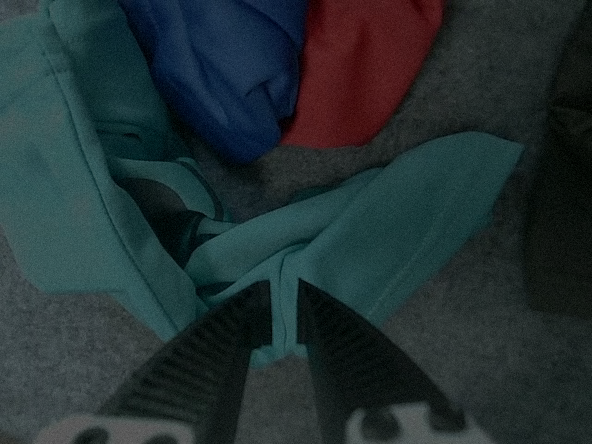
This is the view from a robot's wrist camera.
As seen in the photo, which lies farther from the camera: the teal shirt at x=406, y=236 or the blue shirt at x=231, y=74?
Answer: The teal shirt.
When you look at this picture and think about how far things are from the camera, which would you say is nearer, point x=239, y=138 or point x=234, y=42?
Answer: Point x=234, y=42.
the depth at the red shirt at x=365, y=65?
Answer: 15.9 cm.
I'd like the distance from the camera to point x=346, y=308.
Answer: 11.6 cm.
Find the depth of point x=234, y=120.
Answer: 16.0 cm.
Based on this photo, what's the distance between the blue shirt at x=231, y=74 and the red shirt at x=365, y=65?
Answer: 5.2 cm.
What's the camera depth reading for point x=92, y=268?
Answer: 16.5 cm.
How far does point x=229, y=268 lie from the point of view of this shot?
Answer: 18.4 cm.
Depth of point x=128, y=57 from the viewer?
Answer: 17.8 cm.
